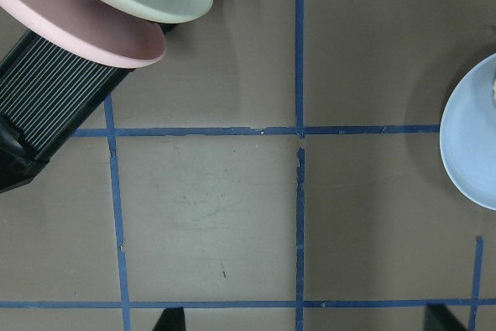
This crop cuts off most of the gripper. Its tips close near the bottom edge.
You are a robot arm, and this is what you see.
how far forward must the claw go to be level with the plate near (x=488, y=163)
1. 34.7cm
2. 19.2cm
1
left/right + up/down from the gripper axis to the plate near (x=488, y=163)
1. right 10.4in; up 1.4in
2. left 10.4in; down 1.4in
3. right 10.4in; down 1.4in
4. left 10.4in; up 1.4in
1
